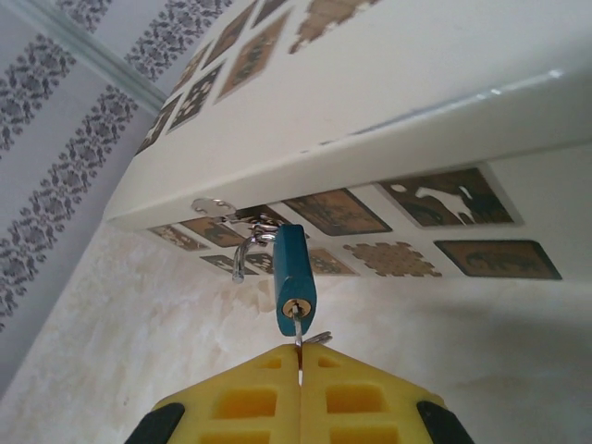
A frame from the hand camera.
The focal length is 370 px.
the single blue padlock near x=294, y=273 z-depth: 100 mm
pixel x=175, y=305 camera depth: 278 mm
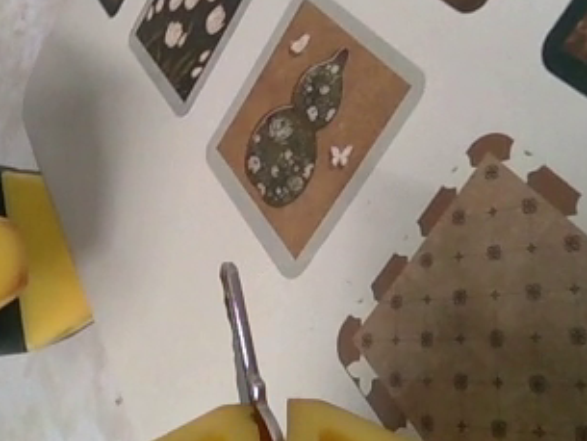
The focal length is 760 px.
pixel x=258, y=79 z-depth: 138 mm
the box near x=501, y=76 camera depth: 98 mm
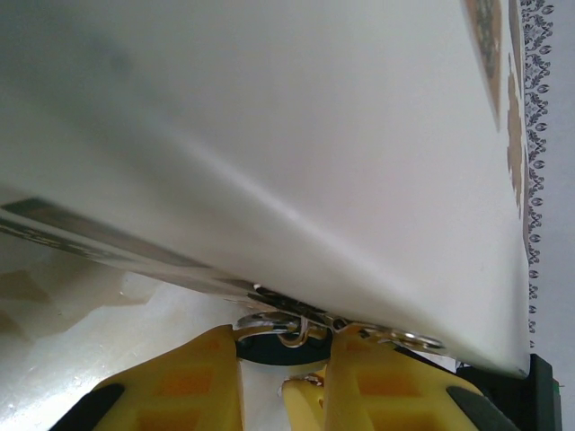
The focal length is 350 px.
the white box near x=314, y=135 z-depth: 44 mm
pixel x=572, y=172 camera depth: 538 mm
